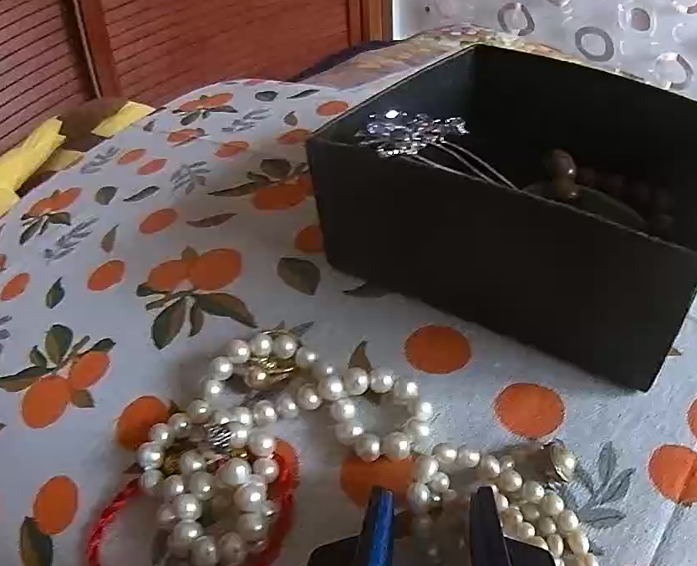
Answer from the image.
Estimate depth: the black box near (518, 249). (Unit: millimetres)
=> 137 mm.
Need the farther of the point at (127, 109) and the point at (658, 399) from the camera.
=> It's the point at (127, 109).
Along the viewing direction, how far away is the point at (123, 406)? (Unit: millimetres)
=> The depth is 165 mm.
How far does the point at (484, 22) lie from the point of view of this shot? (Unit: millimetres)
=> I'd say 1919 mm.
I'm wondering how far the point at (33, 361) is from the black box near (518, 249). (Unit: millimetres)
=> Roughly 194 mm.
Compute the depth of the point at (48, 337) in camera coordinates. (Unit: millimetres)
=> 199 mm or so.
Now find how far the point at (484, 22) is from the point at (48, 337). (Unit: millimetres)
=> Looks like 2159 mm.
